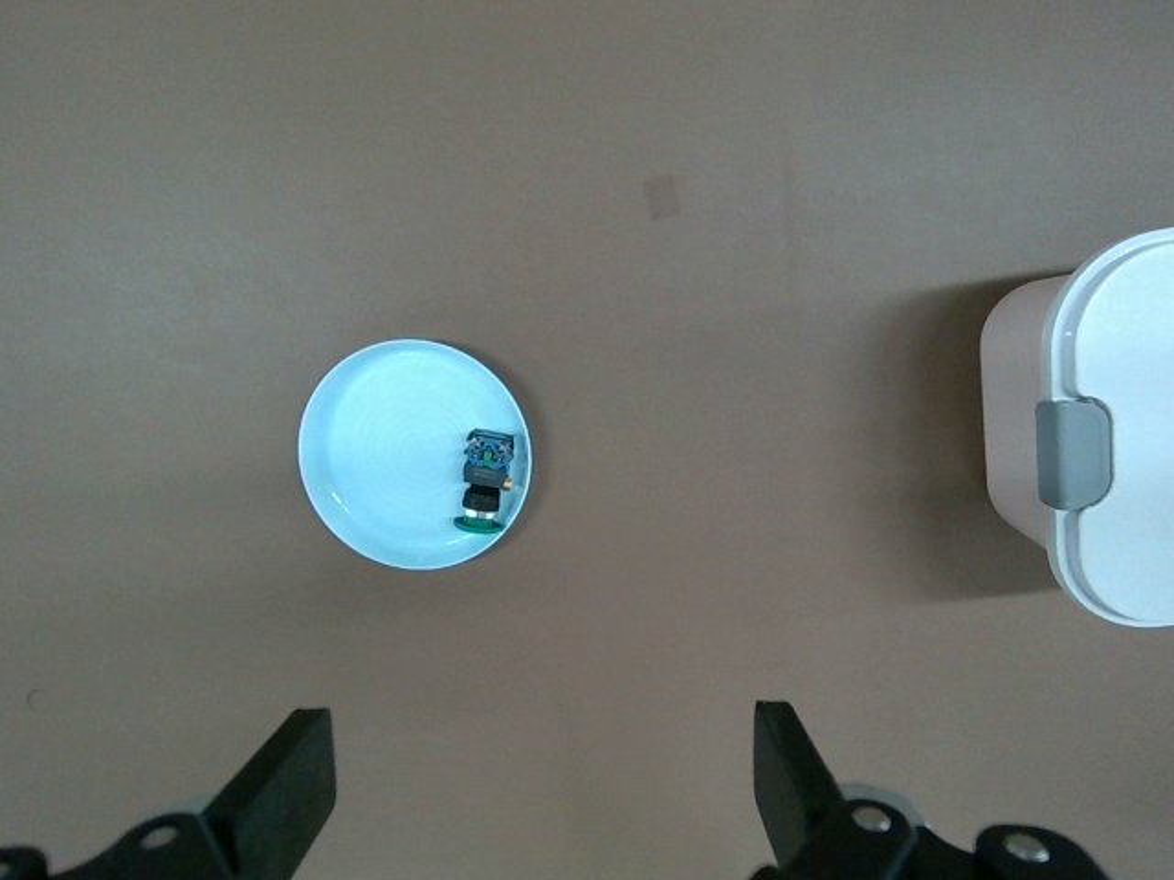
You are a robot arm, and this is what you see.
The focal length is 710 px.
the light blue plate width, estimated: 0.183 m
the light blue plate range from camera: 0.569 m
